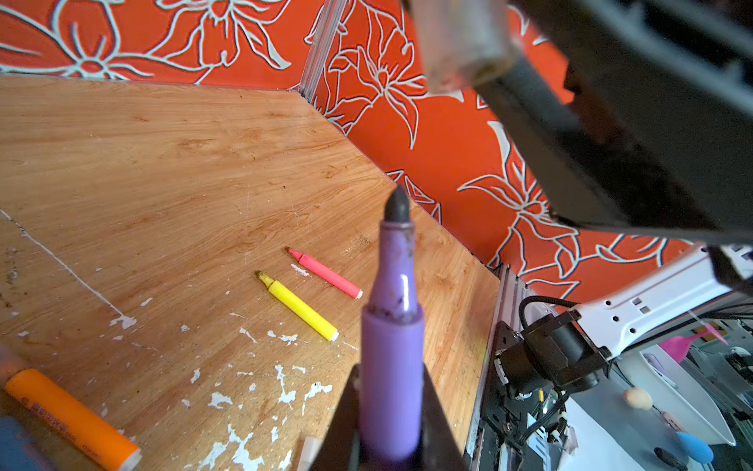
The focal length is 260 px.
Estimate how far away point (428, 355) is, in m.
0.382
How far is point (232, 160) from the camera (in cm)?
43.4
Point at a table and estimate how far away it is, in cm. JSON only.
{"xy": [162, 162], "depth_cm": 36.4}
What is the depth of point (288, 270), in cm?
35.7
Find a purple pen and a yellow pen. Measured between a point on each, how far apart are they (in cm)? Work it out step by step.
Purple pen: at (392, 366), depth ≈ 5.6 cm
Yellow pen: at (299, 306), depth ≈ 31.8 cm
Offset across the image ≈ 12.0 cm
Depth offset = 31.8 - 5.6 = 26.2 cm
Total distance = √(offset across the image² + depth offset²) = √(12.0² + 26.2²) = 28.8 cm
